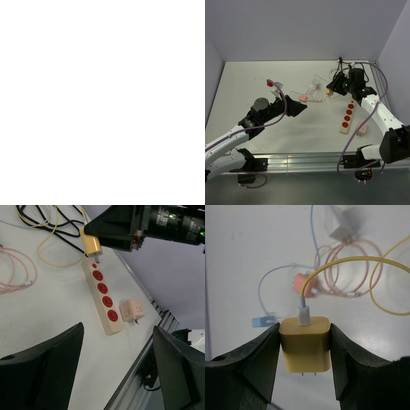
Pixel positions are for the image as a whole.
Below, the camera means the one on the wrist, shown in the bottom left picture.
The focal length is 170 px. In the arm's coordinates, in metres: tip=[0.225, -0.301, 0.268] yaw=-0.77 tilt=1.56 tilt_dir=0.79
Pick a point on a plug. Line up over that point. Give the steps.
Plug: at (92, 246)
Where the gripper would land: (30, 383)
Offset right in the picture: about -0.021 m (measured in the arm's xy plane; from this camera angle, the point appears right of the landing spot)
Offset up in the picture: about 0.181 m
Picture right, in the arm's axes = (cos(yaw), sin(yaw)) = (cos(-0.77), sin(-0.77)) = (0.718, -0.696)
Picture up, in the arm's axes = (-sin(yaw), cos(yaw)) = (0.696, 0.718)
Move = offset right * picture right + offset up * picture up = -0.021 * (0.718, -0.696) + 0.181 * (0.696, 0.718) = (0.111, 0.145) m
Target = tip + move = (0.225, -0.301) + (0.111, 0.145) = (0.336, -0.156) m
Distance to move = sqrt(0.111^2 + 0.145^2) = 0.183 m
Lined up before moving (within 0.02 m)? 0.183 >= 0.02, so no
